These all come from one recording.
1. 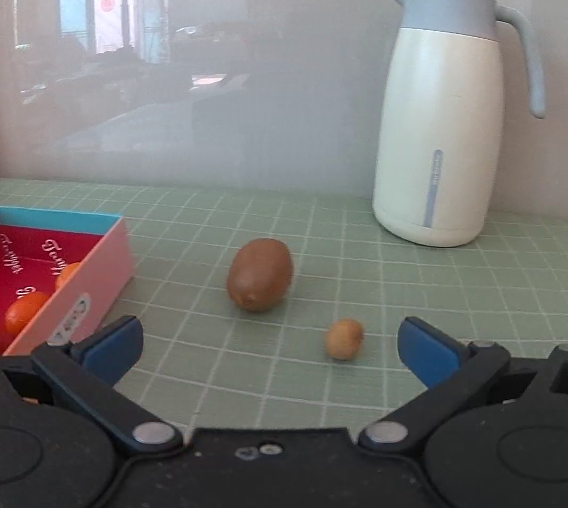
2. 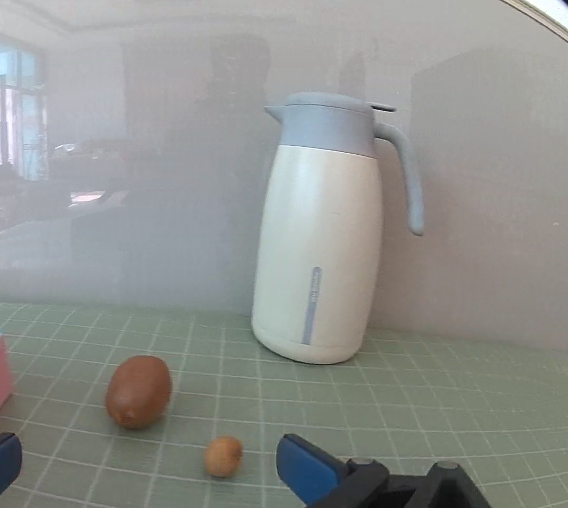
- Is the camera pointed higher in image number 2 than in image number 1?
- Yes
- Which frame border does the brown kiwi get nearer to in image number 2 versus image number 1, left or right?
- Left
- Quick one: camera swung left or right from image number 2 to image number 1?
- Left
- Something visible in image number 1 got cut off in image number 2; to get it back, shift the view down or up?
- Down
